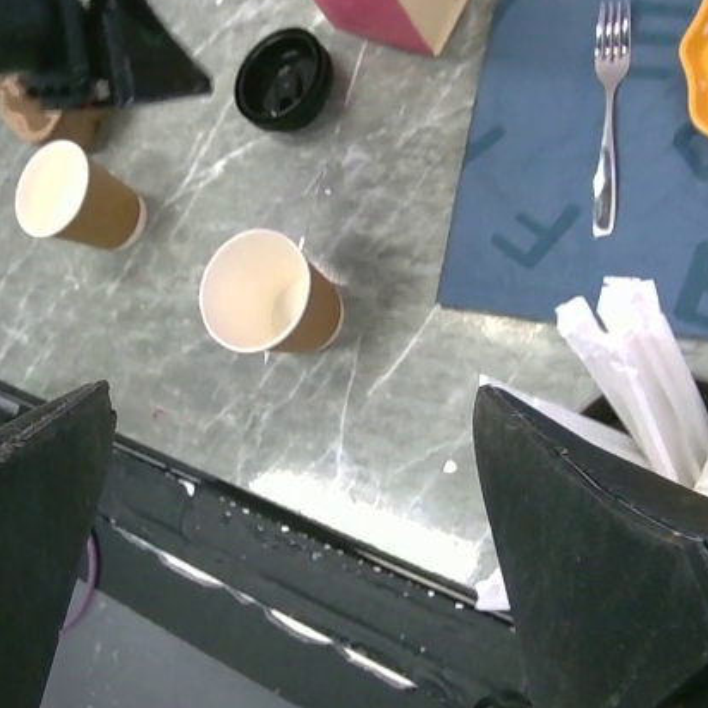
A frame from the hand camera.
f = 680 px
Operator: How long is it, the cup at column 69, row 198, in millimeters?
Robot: ~111 millimeters
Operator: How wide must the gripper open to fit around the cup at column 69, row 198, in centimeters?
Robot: ~7.4 centimeters
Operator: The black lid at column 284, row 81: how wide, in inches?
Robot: ~3.5 inches
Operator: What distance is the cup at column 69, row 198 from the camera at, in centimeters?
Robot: ~58.0 centimeters
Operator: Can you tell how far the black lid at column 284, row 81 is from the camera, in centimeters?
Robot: ~59.3 centimeters
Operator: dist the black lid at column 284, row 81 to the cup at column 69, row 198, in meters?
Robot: ~0.212 meters
